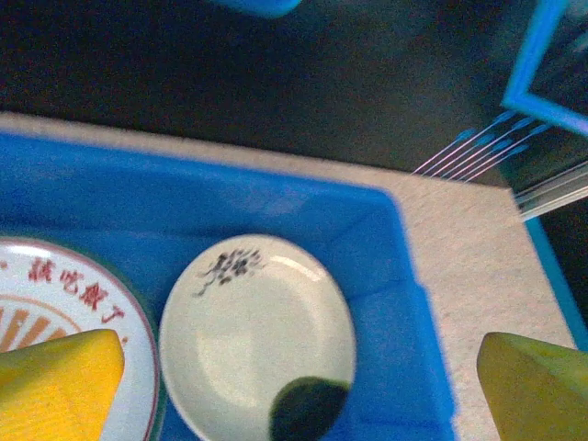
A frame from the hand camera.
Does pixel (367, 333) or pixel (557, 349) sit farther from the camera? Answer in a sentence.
The farther one is pixel (367, 333).
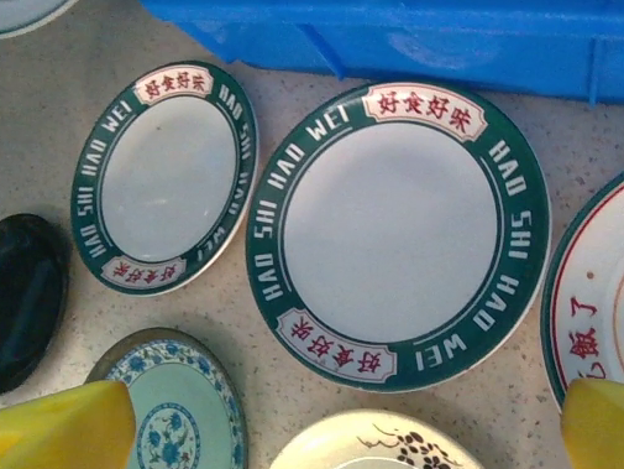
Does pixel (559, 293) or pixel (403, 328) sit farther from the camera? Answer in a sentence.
The farther one is pixel (403, 328).
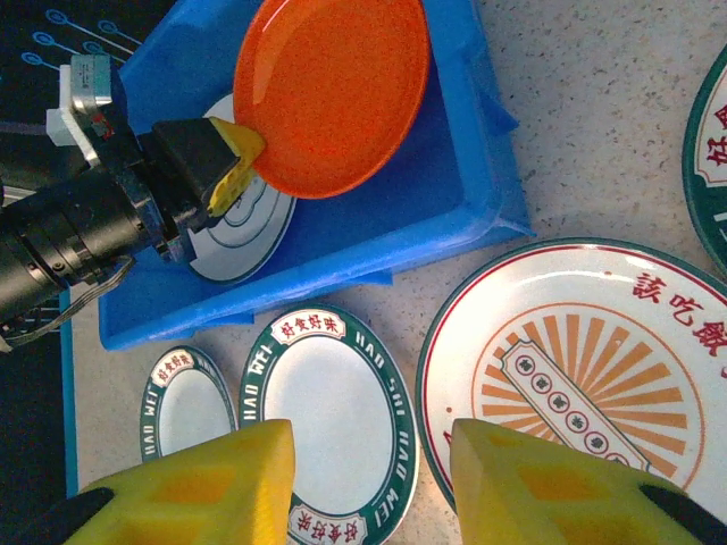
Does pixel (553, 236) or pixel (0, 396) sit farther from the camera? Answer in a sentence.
The farther one is pixel (0, 396).
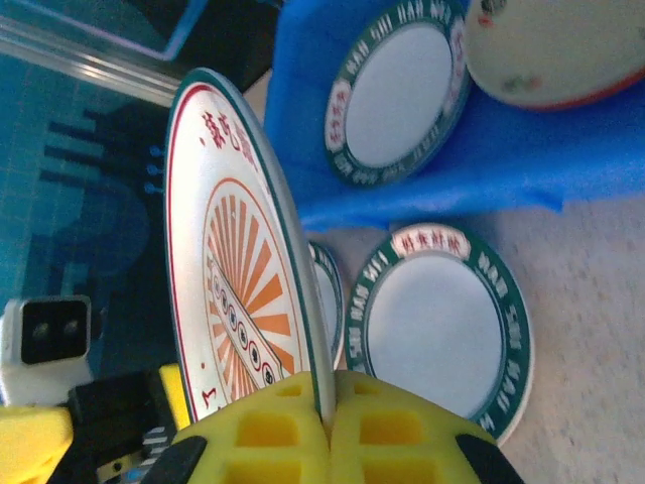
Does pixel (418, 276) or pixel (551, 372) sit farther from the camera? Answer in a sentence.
The farther one is pixel (418, 276).
